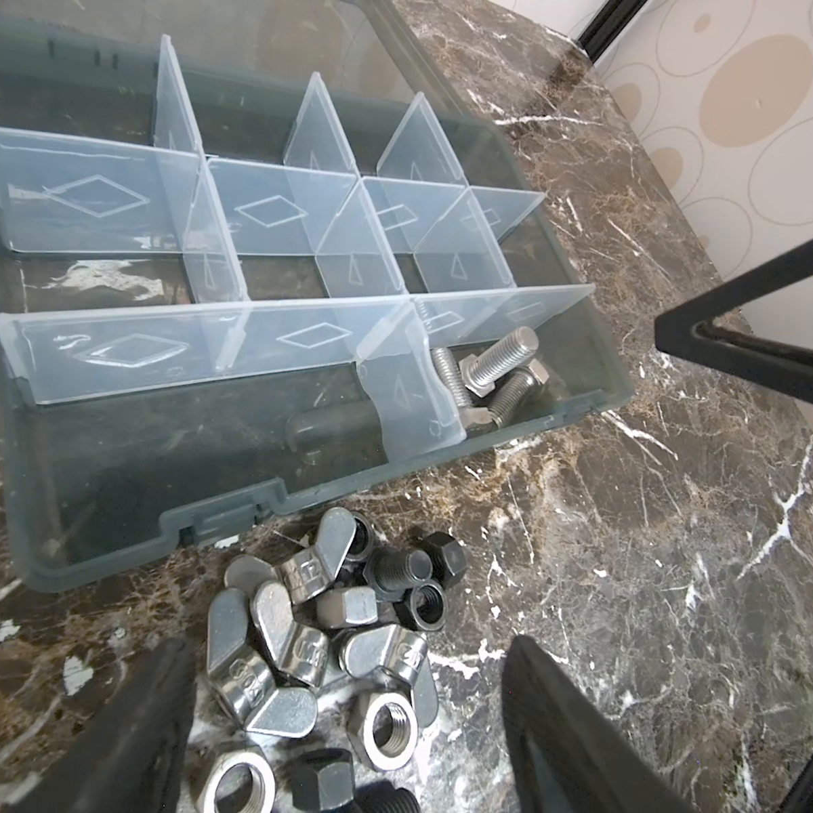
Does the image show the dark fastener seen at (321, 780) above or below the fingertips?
below
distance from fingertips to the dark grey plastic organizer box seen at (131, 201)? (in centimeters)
around 17.8 centimeters
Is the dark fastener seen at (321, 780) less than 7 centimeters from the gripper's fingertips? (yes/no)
no
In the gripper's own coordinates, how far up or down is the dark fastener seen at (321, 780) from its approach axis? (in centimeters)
8.2 centimeters down
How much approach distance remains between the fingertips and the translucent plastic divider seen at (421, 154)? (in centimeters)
around 24.3 centimeters
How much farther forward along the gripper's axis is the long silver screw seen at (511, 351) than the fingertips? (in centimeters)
around 16.1 centimeters
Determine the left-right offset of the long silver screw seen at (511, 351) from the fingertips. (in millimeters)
88 millimeters to the right
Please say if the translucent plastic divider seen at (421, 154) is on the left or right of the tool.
right
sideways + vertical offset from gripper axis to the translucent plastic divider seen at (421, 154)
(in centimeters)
4.9 centimeters to the right, then 9.1 centimeters up
